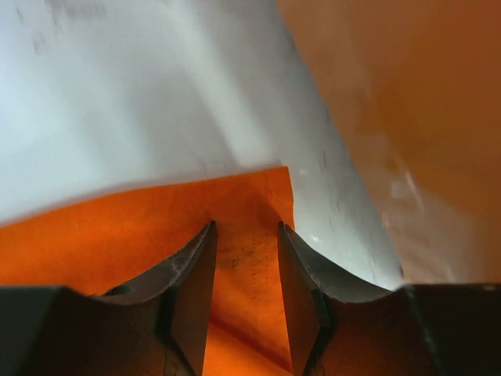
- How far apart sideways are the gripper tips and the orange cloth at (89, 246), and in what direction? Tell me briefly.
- About 7.1 cm left.
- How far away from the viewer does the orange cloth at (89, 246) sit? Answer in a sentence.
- The depth is 13.9 cm.
